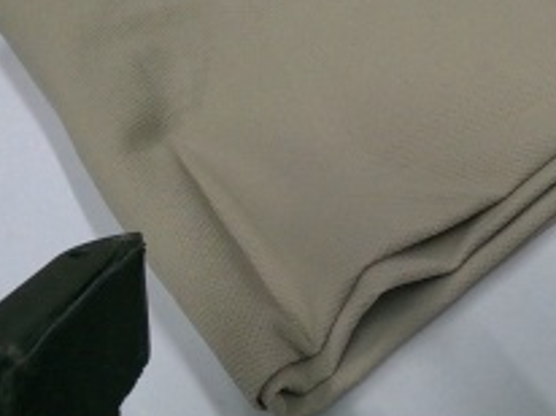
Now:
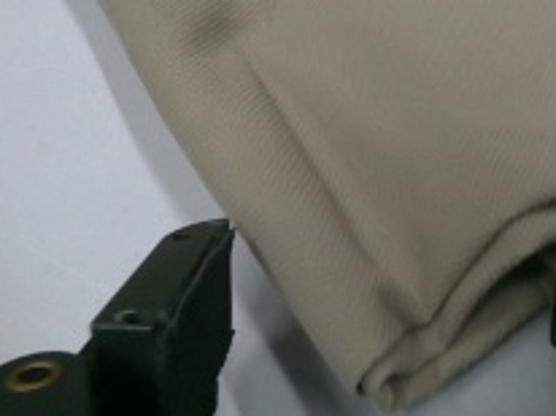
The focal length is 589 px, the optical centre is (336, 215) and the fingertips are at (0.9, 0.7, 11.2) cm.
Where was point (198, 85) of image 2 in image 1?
[134, 175]
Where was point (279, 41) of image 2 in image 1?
[202, 135]
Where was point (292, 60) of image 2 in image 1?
[213, 151]
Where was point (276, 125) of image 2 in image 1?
[197, 202]
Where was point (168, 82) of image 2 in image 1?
[111, 177]
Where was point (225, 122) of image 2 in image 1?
[157, 207]
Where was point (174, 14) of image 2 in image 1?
[115, 119]
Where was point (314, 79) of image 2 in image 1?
[230, 165]
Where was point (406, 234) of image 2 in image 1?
[295, 283]
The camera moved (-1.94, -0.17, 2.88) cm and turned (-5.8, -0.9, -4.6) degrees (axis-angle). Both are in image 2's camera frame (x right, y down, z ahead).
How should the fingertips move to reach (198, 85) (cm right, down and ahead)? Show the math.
In image 1: (134, 175)
Lens distortion: small
Corrected for the turn = (134, 175) rotated by (5.8, 0.9, 4.6) degrees = (148, 99)
Disparity in x = 148 - 198 = -50 px
Pixels from centre = 148 - 336 = -188 px
Depth = (focal length * move right - pixels from centre * move ahead) / disparity = (589 * (-1.94) - (-188) * 2.88) / (-50) = (-1142.66 - (-541.44)) / (-50) = -601.22 / (-50) = 12.0 cm
Right of the camera = (x - centre x) * depth / focal length = (198 - 336) * 12.0 / 589 = -2.8 cm
Down from the camera = (y - centre y) * depth / focal length = (85 - 215) * 12.0 / 589 = -2.6 cm
Offset = (right, down, depth) - fingertips = (-2.8, -2.6, 12.0) - (0.9, 0.7, 11.2) = (-3.7, -3.3, 0.8) cm
If I closed now, would that point be between the fingertips? no
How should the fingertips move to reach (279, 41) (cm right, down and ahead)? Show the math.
In image 1: (202, 135)
Lens distortion: small
Corrected for the turn = (202, 135) rotated by (5.8, 0.9, 4.6) degrees = (218, 63)
Disparity in x = 218 - 279 = -61 px
Pixels from centre = 218 - 336 = -118 px
Depth = (focal length * move right - pixels from centre * move ahead) / disparity = (589 * (-1.94) - (-118) * 2.88) / (-61) = (-1142.66 - (-339.84)) / (-61) = -802.82 / (-61) = 13.2 cm
Right of the camera = (x - centre x) * depth / focal length = (279 - 336) * 13.2 / 589 = -1.3 cm
Down from the camera = (y - centre y) * depth / focal length = (41 - 215) * 13.2 / 589 = -3.9 cm
Offset = (right, down, depth) - fingertips = (-1.3, -3.9, 13.2) - (0.9, 0.7, 11.2) = (-2.2, -4.6, 2.0) cm
If I closed now, would that point be between the fingertips? no
